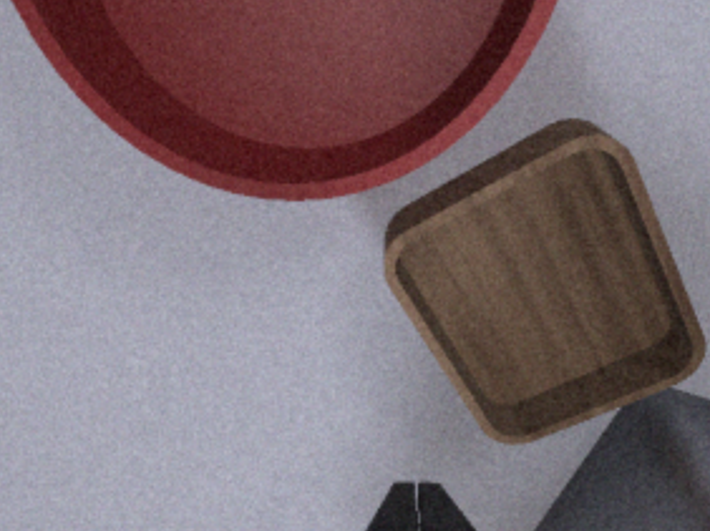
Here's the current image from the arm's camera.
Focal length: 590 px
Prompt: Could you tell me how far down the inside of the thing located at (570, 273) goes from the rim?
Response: About 1.5 centimeters.

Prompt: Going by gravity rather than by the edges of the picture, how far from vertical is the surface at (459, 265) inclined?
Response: About 90 degrees.

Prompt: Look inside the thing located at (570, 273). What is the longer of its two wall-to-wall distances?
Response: About 6.5 centimeters.

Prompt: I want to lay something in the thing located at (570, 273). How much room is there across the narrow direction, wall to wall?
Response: About 5.3 centimeters.

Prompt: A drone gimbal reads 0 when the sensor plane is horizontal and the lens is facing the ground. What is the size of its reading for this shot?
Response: About 25 degrees.

